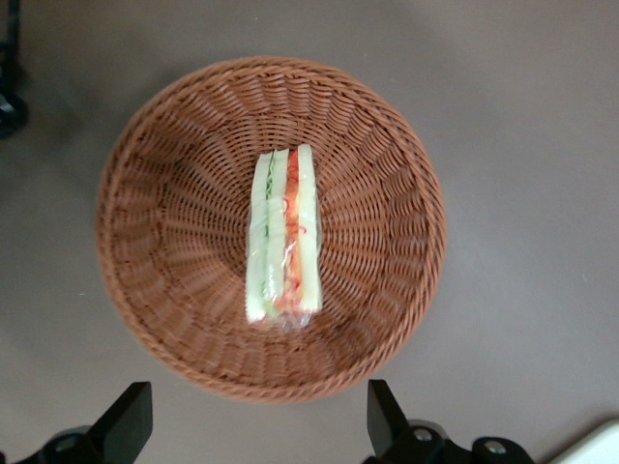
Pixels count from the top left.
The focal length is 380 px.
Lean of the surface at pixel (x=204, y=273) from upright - 74°
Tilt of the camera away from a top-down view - 8°
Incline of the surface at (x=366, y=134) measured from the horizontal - 52°
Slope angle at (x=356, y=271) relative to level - 4°
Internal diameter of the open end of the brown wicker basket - 26.2 cm
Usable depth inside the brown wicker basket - 4.9 cm
